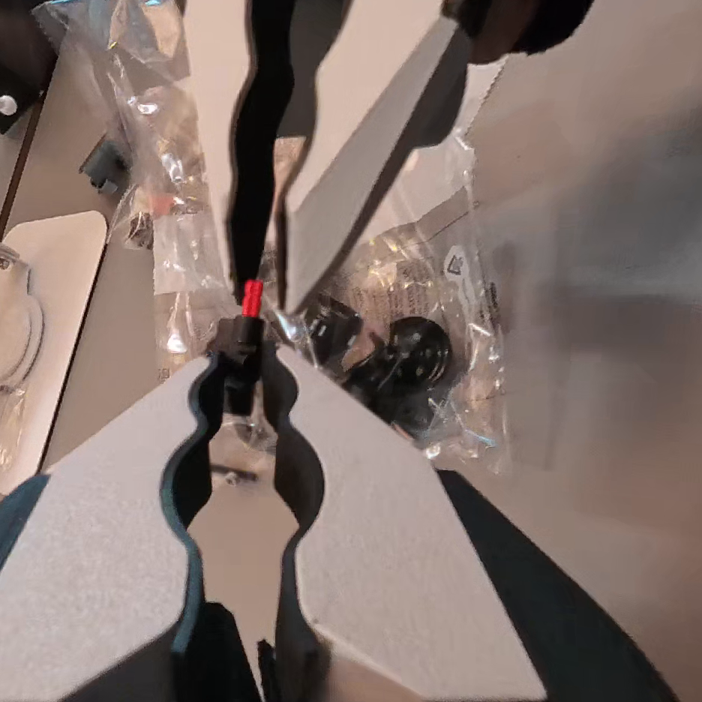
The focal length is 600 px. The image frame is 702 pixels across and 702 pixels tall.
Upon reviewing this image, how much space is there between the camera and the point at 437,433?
26.0cm

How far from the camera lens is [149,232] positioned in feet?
1.266

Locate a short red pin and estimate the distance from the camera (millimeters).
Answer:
(252, 294), 147 millimeters

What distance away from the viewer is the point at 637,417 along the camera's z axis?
231 millimetres

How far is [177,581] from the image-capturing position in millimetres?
71

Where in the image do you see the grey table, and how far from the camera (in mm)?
(657, 321), 240 mm

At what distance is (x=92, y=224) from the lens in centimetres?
45.0

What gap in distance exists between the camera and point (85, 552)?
0.238ft

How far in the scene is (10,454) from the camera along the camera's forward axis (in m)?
0.411

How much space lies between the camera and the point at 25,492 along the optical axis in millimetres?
81
